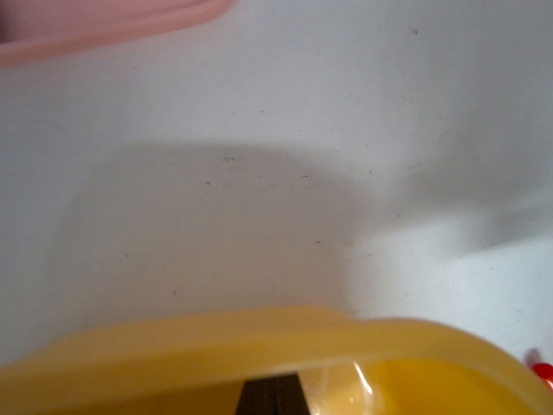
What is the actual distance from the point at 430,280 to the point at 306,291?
59 millimetres

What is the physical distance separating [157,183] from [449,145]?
13.4cm

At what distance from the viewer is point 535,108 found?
14.7 centimetres

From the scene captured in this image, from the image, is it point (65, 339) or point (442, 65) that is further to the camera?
point (442, 65)

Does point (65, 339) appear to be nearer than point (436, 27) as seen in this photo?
Yes

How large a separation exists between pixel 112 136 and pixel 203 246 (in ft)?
0.166

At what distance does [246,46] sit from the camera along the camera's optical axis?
11.2 cm

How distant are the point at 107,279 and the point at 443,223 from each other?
142 mm

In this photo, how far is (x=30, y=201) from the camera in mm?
90

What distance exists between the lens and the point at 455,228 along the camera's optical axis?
0.420 feet

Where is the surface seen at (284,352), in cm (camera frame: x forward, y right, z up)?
(8.9, 0.3, -4.4)

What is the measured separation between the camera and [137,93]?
10.0cm

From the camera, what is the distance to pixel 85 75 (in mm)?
96

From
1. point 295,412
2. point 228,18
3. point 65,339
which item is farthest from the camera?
point 228,18

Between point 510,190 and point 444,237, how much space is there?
47 mm

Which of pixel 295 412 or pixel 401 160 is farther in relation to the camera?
pixel 401 160

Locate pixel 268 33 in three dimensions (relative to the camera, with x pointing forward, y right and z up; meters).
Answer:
(0.115, -0.004, 0.071)

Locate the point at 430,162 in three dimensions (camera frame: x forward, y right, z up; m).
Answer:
(0.128, 0.073, 0.020)

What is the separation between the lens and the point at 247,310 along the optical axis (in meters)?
0.105

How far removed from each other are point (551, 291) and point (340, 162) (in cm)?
12.8

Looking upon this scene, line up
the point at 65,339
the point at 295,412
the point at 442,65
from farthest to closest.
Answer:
the point at 442,65 > the point at 65,339 > the point at 295,412

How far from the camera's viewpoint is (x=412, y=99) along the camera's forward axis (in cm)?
12.9

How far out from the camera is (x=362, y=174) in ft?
0.392
